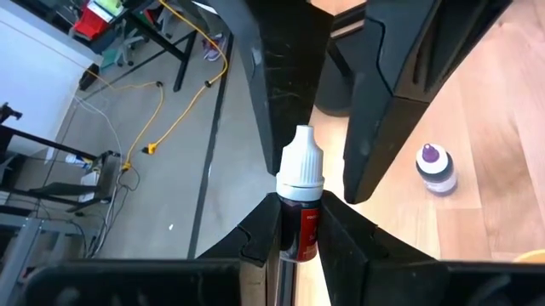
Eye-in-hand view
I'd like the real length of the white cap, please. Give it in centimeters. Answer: 2.9
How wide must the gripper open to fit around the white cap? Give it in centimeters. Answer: 1.6
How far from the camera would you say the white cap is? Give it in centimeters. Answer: 10.3
